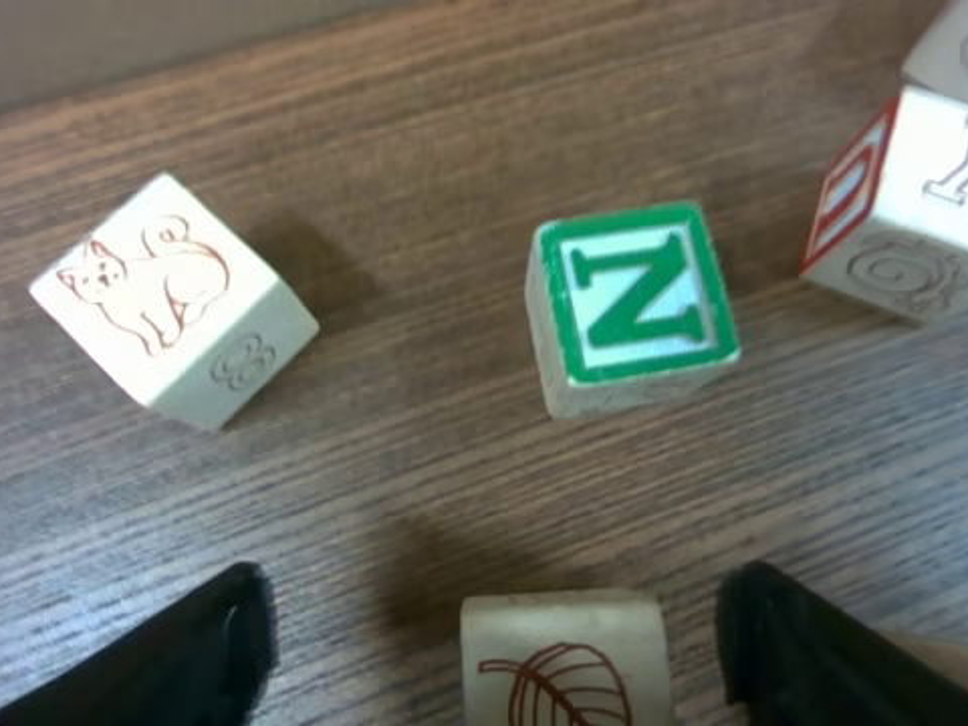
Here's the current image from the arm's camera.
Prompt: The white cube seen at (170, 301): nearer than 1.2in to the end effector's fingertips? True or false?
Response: False

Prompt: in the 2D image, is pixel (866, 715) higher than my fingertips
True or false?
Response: False

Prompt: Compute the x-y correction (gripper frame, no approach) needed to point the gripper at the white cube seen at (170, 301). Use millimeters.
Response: 56 to the left, then 34 up

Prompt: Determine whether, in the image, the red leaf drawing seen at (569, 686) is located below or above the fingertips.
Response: Below

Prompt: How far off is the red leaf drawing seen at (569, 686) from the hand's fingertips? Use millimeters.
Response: 16

